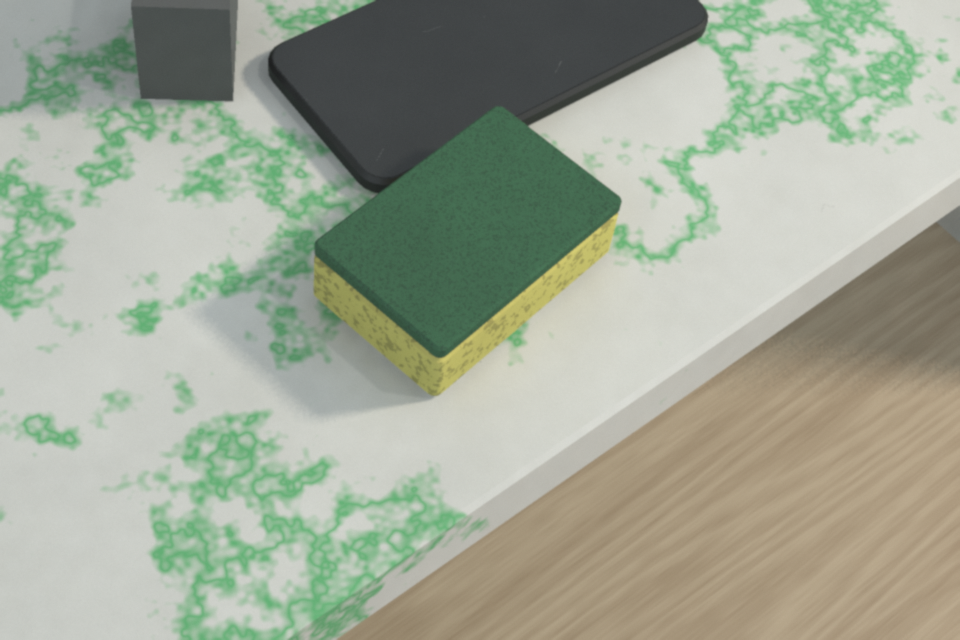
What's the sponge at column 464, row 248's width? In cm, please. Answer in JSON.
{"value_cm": 6.3}

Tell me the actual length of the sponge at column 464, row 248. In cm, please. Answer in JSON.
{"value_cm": 9.3}

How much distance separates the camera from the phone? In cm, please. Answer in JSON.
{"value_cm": 61.6}

